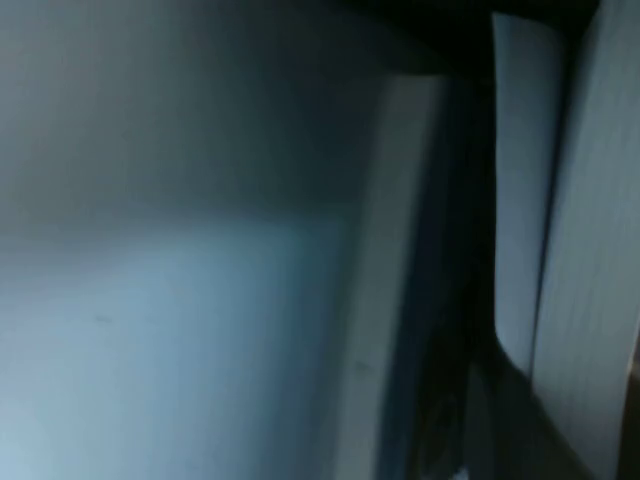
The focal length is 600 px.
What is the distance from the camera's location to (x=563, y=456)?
0.255 feet
